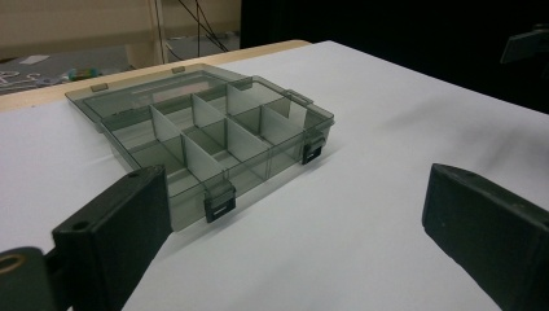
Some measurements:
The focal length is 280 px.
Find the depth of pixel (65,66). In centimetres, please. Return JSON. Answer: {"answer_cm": 158.7}
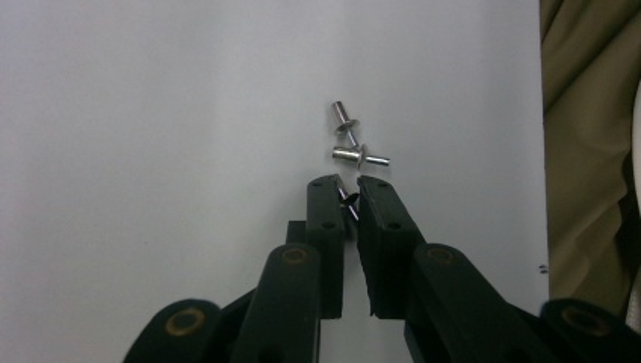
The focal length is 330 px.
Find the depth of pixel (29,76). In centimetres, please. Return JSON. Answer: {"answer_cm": 11.2}
